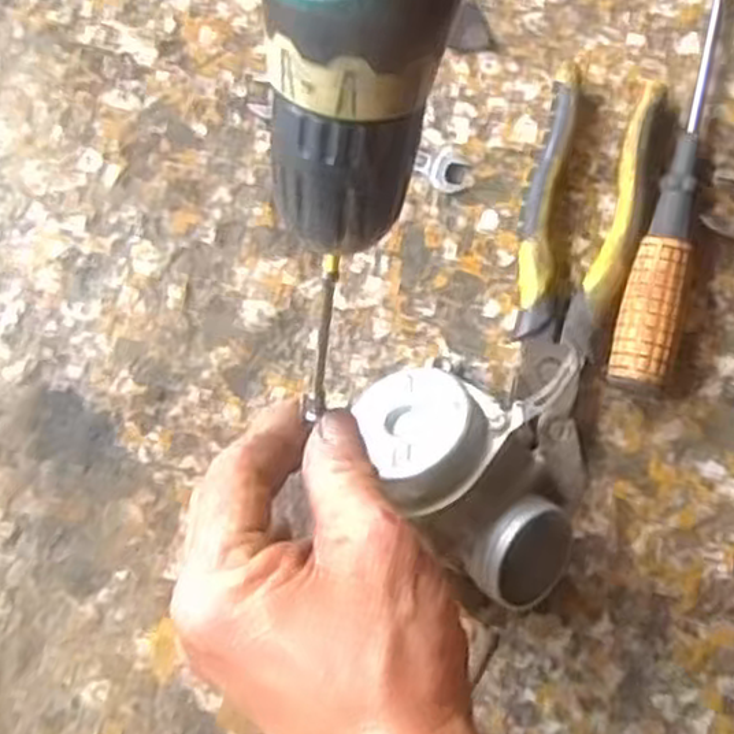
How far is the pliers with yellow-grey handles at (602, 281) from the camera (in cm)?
46.5
